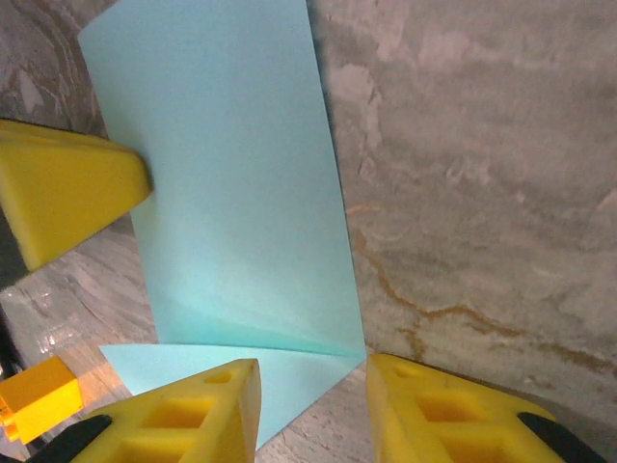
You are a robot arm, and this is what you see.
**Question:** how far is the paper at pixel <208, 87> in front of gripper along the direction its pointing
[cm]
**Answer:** roughly 3.7 cm

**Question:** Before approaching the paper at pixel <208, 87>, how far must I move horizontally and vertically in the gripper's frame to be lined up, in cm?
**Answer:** left by 2.8 cm; up by 6.4 cm

